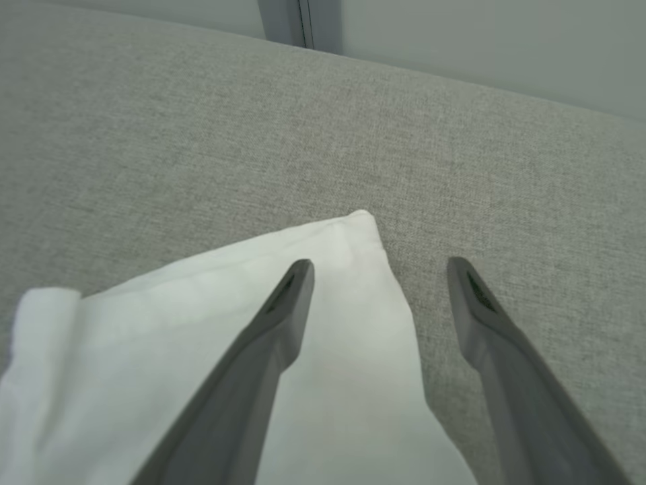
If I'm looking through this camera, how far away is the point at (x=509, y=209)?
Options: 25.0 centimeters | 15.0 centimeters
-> 15.0 centimeters
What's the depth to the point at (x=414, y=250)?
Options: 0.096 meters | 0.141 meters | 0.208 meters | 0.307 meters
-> 0.141 meters
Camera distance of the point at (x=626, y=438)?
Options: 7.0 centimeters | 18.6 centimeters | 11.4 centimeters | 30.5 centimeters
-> 11.4 centimeters
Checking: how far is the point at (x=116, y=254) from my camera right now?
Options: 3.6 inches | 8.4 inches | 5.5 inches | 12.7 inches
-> 5.5 inches
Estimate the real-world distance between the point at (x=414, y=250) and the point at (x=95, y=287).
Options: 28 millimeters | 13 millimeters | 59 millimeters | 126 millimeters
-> 126 millimeters
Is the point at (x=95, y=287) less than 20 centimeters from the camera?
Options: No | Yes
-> Yes
